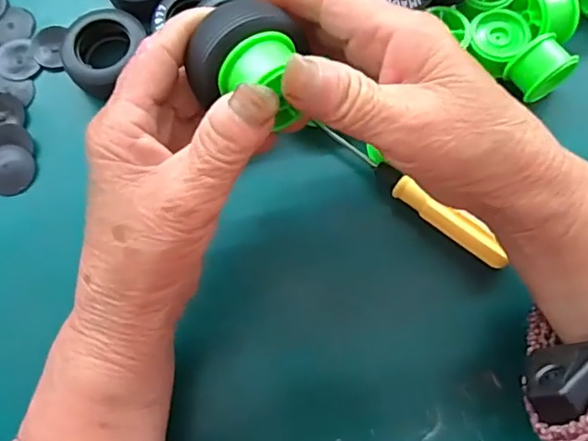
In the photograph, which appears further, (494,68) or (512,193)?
(494,68)

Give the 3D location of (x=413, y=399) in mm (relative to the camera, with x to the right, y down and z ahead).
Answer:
(62, 93, 297)

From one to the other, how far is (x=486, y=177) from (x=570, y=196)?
1.32 inches

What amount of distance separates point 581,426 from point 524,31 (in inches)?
8.14

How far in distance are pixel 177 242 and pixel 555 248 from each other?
0.468 feet

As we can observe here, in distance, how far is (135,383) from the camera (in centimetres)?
21.5

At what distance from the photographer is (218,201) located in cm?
19.5

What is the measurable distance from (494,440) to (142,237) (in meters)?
0.191

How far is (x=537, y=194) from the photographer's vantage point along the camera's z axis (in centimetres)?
20.0

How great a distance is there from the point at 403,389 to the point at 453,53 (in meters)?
0.183

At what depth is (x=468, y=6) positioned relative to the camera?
1.013ft

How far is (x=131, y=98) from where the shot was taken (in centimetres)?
20.0

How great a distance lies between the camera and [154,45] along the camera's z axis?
0.201 m

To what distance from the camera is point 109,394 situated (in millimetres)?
211

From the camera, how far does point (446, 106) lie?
187 millimetres

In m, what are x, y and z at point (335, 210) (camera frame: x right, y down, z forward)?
(0.023, -0.007, 0.312)

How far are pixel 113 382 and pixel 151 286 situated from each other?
4.1 centimetres

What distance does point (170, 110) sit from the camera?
8.83 inches

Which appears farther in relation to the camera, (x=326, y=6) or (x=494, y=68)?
(x=494, y=68)

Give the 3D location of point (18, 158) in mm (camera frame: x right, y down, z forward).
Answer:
(-155, -36, 302)

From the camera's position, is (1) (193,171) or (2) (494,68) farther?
(2) (494,68)
